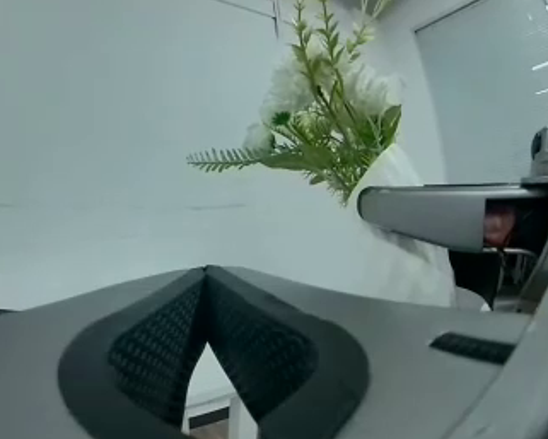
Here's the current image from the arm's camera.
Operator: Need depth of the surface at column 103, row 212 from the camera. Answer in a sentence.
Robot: Measured from the camera, the surface at column 103, row 212 is 94.1 cm away.
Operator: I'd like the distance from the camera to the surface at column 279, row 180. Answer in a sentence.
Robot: Along the camera's viewing axis, the surface at column 279, row 180 is 148.0 cm out.
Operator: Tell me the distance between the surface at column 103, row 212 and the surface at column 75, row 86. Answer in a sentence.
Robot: The straight-line distance between the surface at column 103, row 212 and the surface at column 75, row 86 is 58.9 cm.
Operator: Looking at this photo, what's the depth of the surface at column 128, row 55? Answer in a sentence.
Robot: The distance between the lens and the surface at column 128, row 55 is 91.9 cm.
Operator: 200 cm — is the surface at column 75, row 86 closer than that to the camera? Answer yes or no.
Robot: Yes
